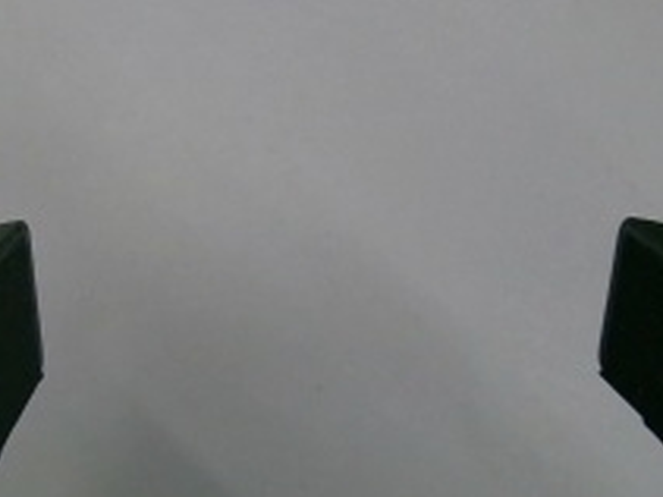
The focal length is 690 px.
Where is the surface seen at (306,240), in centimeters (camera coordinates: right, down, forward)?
(-0.7, -0.2, 19.1)

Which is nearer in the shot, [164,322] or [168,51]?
[164,322]

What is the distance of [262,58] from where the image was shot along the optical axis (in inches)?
8.27

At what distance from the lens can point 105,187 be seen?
0.170 meters

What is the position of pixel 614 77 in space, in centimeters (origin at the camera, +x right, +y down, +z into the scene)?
(11.4, -7.0, 28.7)

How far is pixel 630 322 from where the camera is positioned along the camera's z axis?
3.80 inches

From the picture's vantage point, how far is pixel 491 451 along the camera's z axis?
0.624 feet

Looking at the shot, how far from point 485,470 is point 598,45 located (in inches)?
7.50

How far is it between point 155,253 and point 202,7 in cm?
8.6

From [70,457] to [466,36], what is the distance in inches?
7.85

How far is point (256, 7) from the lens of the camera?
0.713 feet

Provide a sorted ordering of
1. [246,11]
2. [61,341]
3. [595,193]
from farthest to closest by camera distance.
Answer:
[595,193] > [246,11] > [61,341]

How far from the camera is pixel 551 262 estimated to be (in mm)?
228

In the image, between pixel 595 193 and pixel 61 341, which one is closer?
pixel 61 341

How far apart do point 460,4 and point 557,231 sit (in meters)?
0.096

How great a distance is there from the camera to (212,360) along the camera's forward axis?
0.542 feet

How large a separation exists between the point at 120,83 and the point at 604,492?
0.176 m

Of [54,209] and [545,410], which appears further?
[545,410]

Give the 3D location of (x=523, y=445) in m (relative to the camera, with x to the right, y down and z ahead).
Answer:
(0.051, 0.053, 0.195)

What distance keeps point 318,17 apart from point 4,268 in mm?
170

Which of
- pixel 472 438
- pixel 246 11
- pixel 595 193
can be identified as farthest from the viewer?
pixel 595 193

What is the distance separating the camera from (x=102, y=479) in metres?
0.144

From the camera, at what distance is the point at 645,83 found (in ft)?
0.966
